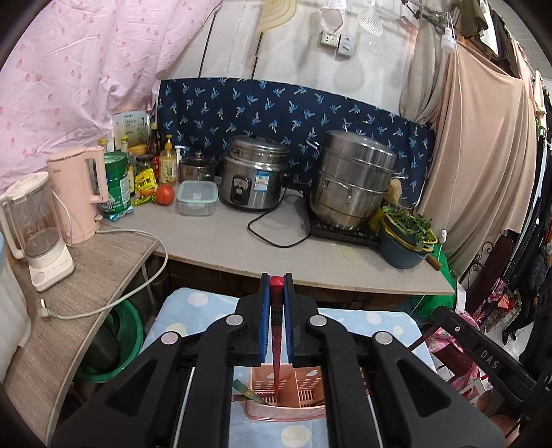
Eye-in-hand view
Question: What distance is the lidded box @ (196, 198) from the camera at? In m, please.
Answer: 0.681 m

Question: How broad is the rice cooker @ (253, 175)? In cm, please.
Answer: 22.4 cm

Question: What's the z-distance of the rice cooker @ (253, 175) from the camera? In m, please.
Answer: 0.724 m

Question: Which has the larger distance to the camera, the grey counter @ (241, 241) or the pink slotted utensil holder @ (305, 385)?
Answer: the grey counter

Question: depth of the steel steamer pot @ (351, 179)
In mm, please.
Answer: 640 mm

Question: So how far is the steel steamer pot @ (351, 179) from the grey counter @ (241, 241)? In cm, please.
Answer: 39.8 cm

